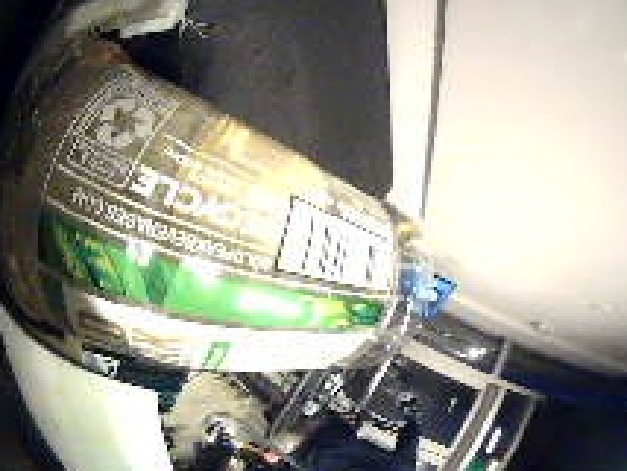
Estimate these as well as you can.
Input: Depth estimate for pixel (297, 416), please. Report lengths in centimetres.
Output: 104.8cm
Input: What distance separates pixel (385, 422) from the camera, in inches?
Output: 46.7in
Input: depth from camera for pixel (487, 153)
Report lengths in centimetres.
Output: 52.9cm
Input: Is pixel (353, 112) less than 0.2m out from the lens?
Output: Nope
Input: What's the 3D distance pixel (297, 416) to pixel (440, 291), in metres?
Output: 1.047m
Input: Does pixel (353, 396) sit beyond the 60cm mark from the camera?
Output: Yep
